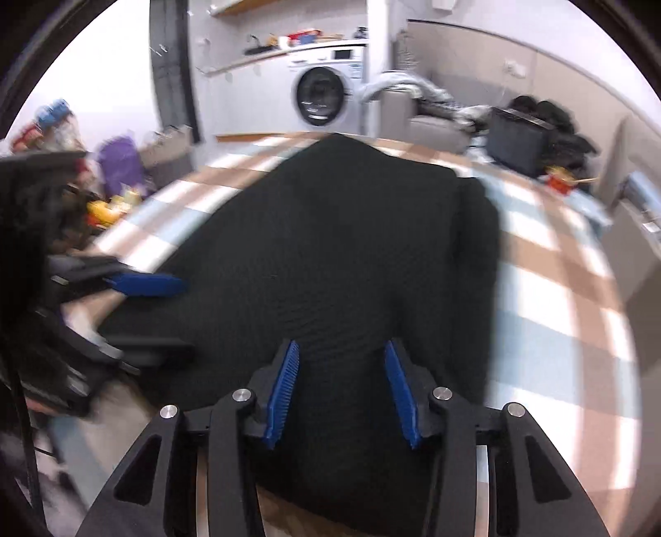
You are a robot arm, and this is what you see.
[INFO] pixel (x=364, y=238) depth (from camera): 20.2 cm
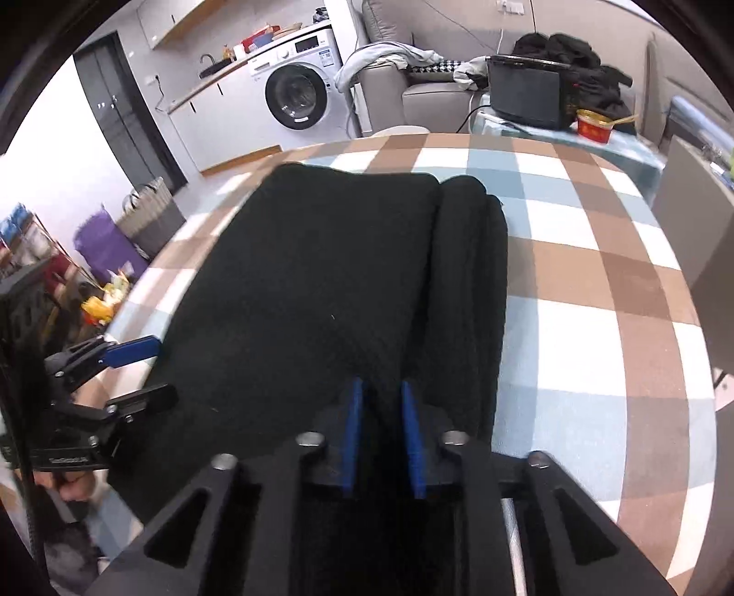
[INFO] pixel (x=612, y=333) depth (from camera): 15.7 cm
